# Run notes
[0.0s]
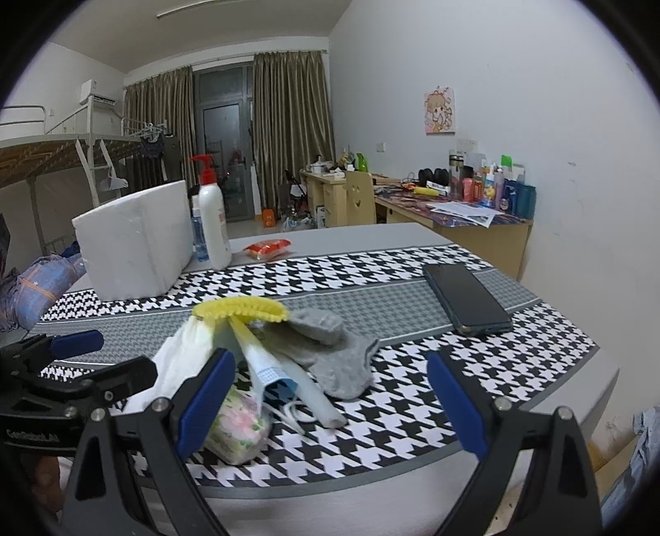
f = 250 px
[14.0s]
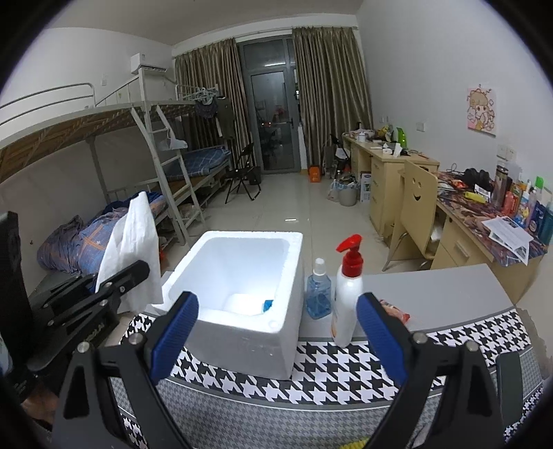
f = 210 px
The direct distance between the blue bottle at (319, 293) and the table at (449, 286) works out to 13.1 inches.
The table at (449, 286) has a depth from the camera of 14.2 inches.
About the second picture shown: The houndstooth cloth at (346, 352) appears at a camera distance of 11.9 inches.
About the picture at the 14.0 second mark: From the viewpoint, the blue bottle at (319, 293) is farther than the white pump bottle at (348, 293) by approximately 3.6 inches.
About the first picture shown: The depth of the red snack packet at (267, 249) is 16.8 inches.
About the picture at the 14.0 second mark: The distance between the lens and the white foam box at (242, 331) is 7.8 inches.
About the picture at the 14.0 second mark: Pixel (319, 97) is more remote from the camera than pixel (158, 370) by 111.8 inches.
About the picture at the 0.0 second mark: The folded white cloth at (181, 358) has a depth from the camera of 6.3 inches.
